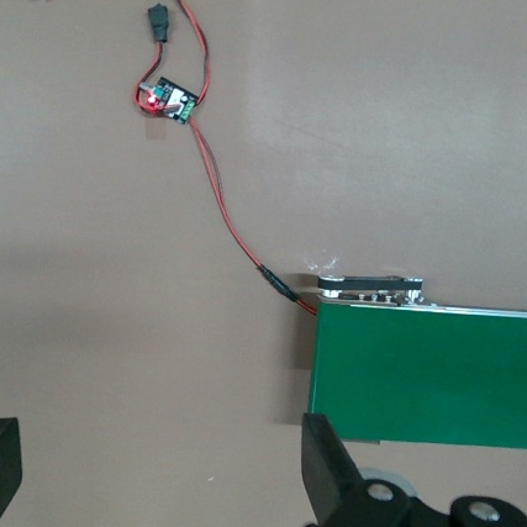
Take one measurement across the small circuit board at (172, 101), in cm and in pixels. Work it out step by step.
Real size ≈ 6.2 cm
Edges: (142, 86), (191, 111)
Apparent size = √((191 − 142)² + (111 − 86)²) = 55 px
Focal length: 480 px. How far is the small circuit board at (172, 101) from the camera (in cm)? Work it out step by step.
Distance from the camera = focal length × real size ÷ apparent size = 480 × 6.2 ÷ 55 = 54.1 cm
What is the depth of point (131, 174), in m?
0.555
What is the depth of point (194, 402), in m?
0.587
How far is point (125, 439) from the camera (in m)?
0.593
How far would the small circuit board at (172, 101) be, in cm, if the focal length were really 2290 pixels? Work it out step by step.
Distance from the camera = focal length × real size ÷ apparent size = 2290 × 6.2 ÷ 55 = 258.1 cm
